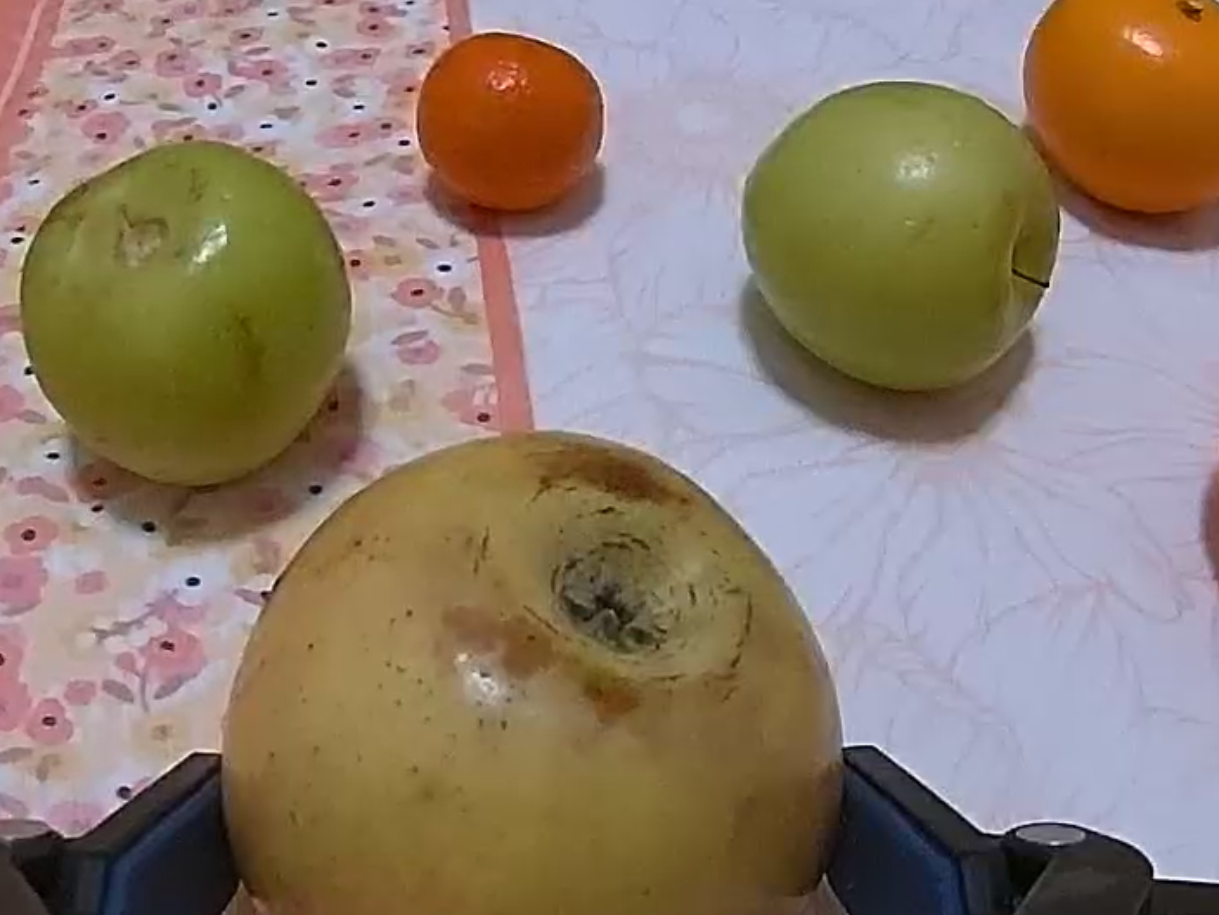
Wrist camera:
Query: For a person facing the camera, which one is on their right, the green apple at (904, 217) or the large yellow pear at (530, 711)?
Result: the large yellow pear
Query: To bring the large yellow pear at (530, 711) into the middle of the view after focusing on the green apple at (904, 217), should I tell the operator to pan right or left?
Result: left
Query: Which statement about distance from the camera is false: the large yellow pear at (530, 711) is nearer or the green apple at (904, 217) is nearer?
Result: the green apple is nearer
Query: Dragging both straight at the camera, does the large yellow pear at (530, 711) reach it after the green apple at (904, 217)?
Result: no
